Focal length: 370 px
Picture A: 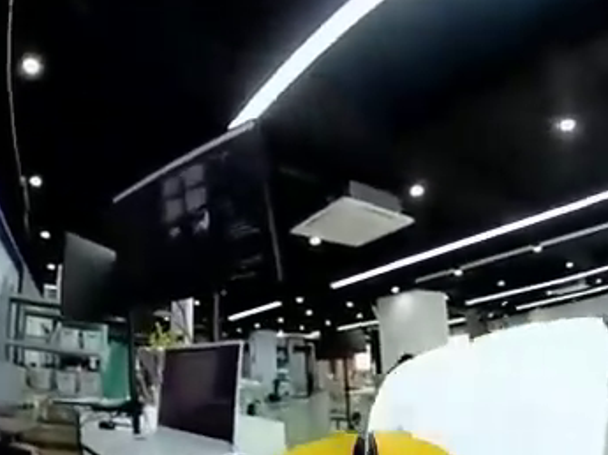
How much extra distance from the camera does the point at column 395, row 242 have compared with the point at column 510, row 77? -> about 2.65 m
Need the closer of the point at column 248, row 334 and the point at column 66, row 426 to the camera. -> the point at column 66, row 426
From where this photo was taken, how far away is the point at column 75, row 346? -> about 3.91 m
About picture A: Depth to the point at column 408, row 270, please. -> about 5.25 m
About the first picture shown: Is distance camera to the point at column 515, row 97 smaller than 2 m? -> no
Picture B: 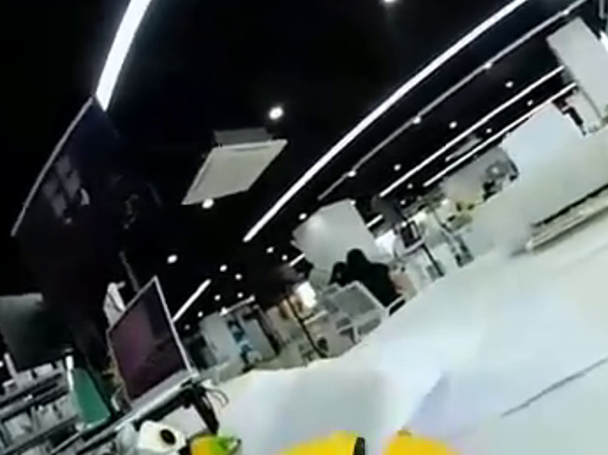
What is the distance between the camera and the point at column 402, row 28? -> about 3.32 m
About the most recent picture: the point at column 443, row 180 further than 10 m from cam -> no
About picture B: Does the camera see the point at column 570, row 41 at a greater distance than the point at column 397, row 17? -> yes
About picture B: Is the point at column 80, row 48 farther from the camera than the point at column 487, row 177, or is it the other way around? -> the point at column 487, row 177
